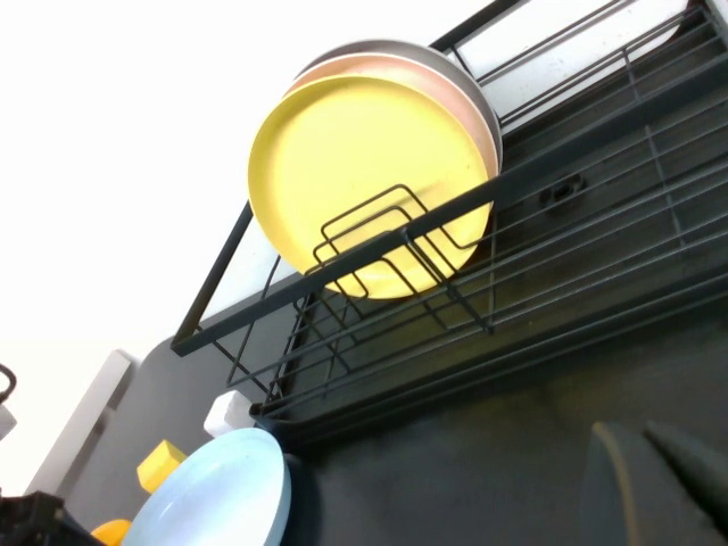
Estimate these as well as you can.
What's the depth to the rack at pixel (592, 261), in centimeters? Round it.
Maybe 48 centimeters.
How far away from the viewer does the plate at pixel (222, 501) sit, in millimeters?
The camera is 555 millimeters from the plate at pixel (222, 501).
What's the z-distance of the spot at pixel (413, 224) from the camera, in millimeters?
420 millimeters.
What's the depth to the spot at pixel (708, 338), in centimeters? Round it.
The camera is 39 centimeters from the spot at pixel (708, 338).
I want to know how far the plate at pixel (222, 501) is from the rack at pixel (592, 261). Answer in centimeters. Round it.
~34 centimeters
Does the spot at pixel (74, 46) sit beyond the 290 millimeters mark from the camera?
Yes.
